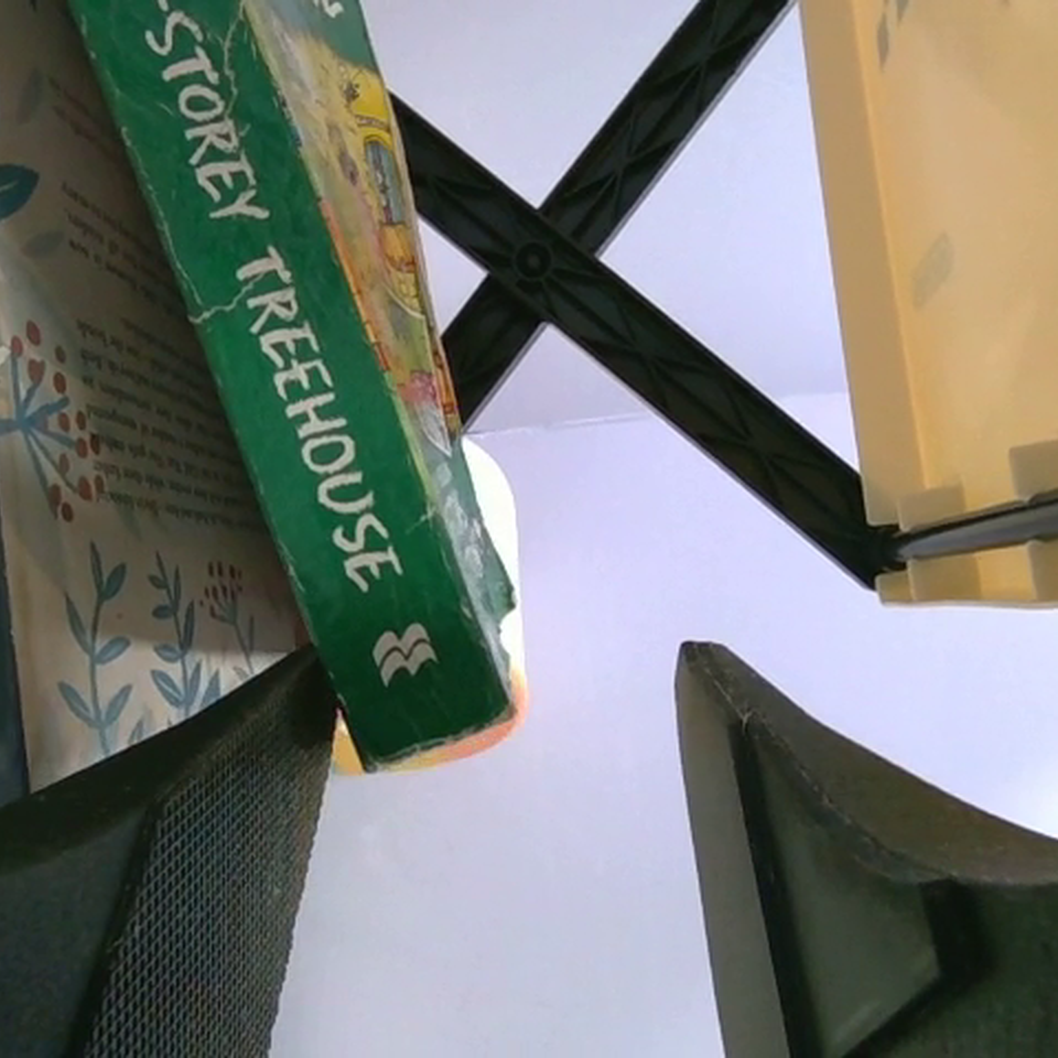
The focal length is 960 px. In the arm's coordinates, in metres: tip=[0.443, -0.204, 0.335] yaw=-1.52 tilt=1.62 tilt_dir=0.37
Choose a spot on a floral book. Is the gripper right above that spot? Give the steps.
Floral book: at (71, 571)
Where the gripper would land: (504, 660)
Gap right in the picture ≈ -0.024 m
Gap up in the picture ≈ 0.002 m
Picture right, in the arm's axes = (cos(yaw), sin(yaw)) = (cos(-1.52), sin(-1.52)) = (0.051, -0.999)
Picture up, in the arm's axes = (-sin(yaw), cos(yaw)) = (0.999, 0.051)
Move = gap right * picture right + gap up * picture up = -0.024 * (0.051, -0.999) + 0.002 * (0.999, 0.051) = (0.001, 0.024) m
Target = tip + move = (0.443, -0.204) + (0.001, 0.024) = (0.444, -0.180) m
Length of the move = sqrt(0.001^2 + 0.024^2) = 0.024 m
Lined up (within 0.02 m)? 0.024 >= 0.02, so no
